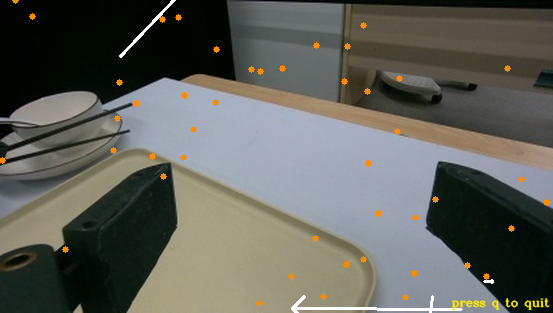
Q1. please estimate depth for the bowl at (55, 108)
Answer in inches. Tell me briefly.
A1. Roughly 17.5 inches.

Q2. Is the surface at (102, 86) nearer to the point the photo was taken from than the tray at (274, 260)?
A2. No

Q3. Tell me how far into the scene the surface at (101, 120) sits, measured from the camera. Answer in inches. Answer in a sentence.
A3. It's roughly 16.6 inches from the lens.

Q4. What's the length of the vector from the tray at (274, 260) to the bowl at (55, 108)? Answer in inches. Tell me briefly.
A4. ~16.9 inches

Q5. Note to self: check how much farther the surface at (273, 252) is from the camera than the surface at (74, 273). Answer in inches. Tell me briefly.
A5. 8.3 inches, approximately.

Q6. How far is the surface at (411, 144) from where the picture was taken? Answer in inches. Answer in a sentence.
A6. I'd say 15.7 inches.

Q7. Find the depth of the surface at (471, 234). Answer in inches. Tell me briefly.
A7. Roughly 3.1 inches from the viewpoint.

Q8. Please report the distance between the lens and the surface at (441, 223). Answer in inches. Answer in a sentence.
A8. It's 3.5 inches away.

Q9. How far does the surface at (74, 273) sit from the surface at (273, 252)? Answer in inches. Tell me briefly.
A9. Estimated: 8.8 inches.

